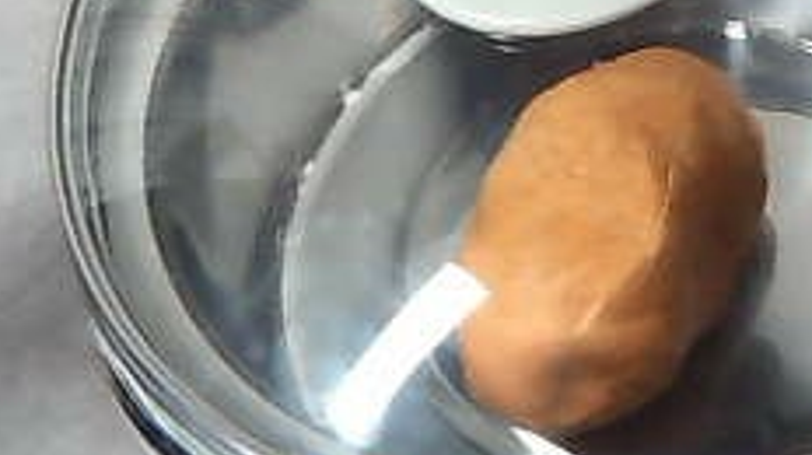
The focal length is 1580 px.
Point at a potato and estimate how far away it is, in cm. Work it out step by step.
Location: (621, 208)
Edges: (516, 421), (697, 58)
Size in the image = sqrt((697 - 516)^2 + (421 - 58)^2) = 406 px
Physical size: about 8.9 cm
Distance = focal length * physical size / size in the image = 1580 * 8.9 / 406 = 34.6 cm
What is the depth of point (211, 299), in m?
0.356
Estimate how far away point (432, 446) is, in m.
0.380
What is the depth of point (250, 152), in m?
0.409
